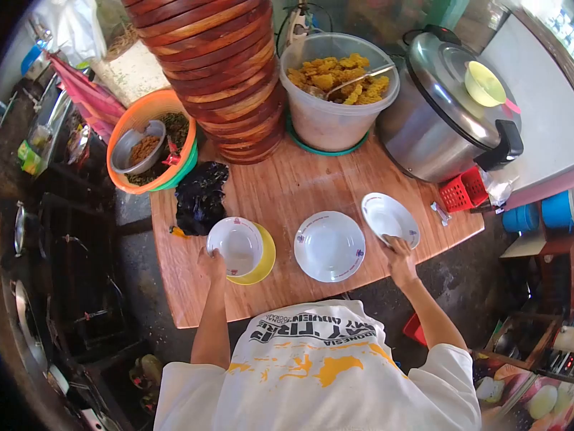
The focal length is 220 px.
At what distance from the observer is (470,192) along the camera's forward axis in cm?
58.2

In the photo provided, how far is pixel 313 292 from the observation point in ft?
2.011

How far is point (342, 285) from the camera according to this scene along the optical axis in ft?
2.032

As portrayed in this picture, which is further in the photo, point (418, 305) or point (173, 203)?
point (173, 203)

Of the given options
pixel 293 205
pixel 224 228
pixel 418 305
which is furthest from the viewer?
pixel 293 205

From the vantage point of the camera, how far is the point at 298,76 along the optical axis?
509mm

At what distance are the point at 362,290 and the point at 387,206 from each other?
0.906 meters

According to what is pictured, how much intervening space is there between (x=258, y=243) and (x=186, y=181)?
0.298 m

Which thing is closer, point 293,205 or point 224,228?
point 224,228

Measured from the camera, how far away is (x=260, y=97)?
16.62 inches

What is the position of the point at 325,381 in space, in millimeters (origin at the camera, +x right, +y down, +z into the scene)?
(38, 187, 194)

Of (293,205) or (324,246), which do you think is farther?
(293,205)

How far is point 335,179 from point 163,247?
0.617 meters

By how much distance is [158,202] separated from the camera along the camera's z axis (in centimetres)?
69.3

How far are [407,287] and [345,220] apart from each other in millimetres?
263

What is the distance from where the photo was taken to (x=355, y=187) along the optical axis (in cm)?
66.5

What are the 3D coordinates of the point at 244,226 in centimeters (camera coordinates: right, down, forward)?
(-11.7, 3.1, 60.7)

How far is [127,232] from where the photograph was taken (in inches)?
61.81

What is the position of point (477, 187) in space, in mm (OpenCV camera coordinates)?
(653, -92, 545)

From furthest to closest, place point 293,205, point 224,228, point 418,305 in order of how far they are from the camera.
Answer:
1. point 293,205
2. point 224,228
3. point 418,305

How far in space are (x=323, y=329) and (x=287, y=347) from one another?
0.088 meters

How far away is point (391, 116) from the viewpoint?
1.796 feet

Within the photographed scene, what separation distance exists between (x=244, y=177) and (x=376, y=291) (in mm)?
1149
